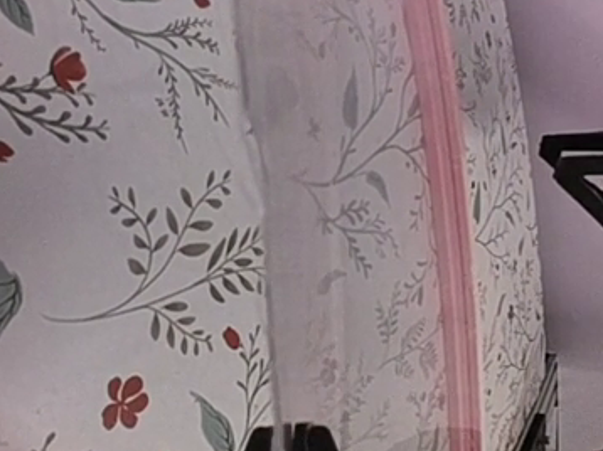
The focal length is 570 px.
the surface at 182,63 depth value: 17.5 centimeters
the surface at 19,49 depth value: 12.7 centimeters
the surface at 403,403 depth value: 29.7 centimeters
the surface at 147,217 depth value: 16.3 centimeters
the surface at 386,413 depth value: 28.1 centimeters
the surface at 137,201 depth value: 15.9 centimeters
